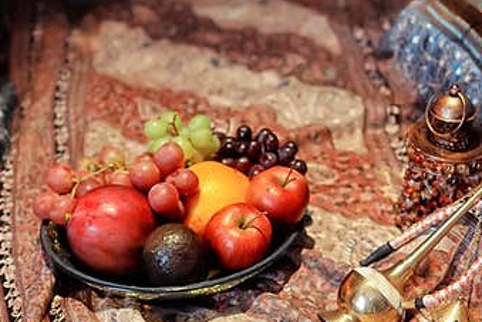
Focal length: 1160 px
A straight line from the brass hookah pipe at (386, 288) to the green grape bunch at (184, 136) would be 1.1 ft long.
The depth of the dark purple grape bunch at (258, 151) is 4.5 ft.
